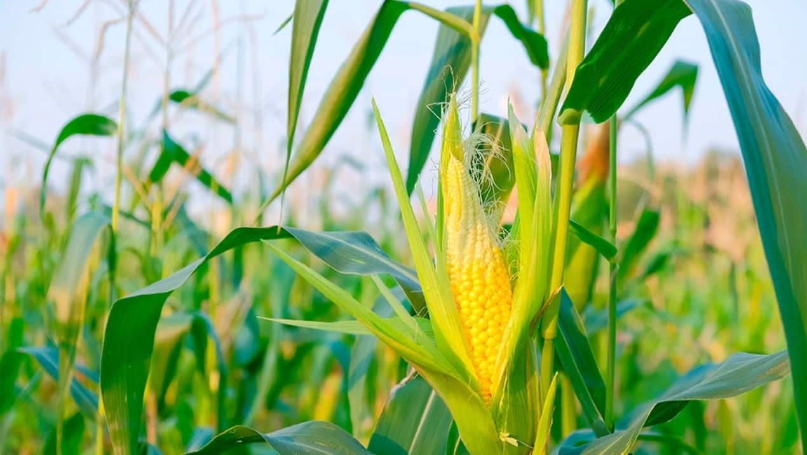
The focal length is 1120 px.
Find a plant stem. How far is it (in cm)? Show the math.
Pixel: (612, 286)
Edge pixels: (610, 428), (615, 114)
Size in the image = √((615 − 610)² + (428 − 114)²) = 314 px
Actual size ≈ 27.4 cm
Depth = focal length × actual size / size in the image = 1120 × 27.4 / 314 = 97.7 cm
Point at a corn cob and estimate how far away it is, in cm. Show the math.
Pixel: (475, 272)
Edge pixels: (456, 156), (487, 403)
Size in the image = √((487 − 456)² + (403 − 156)²) = 249 px
Actual size ≈ 18.2 cm
Depth = focal length × actual size / size in the image = 1120 × 18.2 / 249 = 81.9 cm
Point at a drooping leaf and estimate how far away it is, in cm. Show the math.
Pixel: (579, 364)
Edge pixels: (562, 290), (602, 434)
Size in the image = √((602 − 562)² + (434 − 290)²) = 149 px
Actual size ≈ 13.0 cm
Depth = focal length × actual size / size in the image = 1120 × 13.0 / 149 = 97.7 cm
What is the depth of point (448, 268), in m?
0.832
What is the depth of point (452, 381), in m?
0.796
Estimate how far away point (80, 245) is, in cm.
111.4
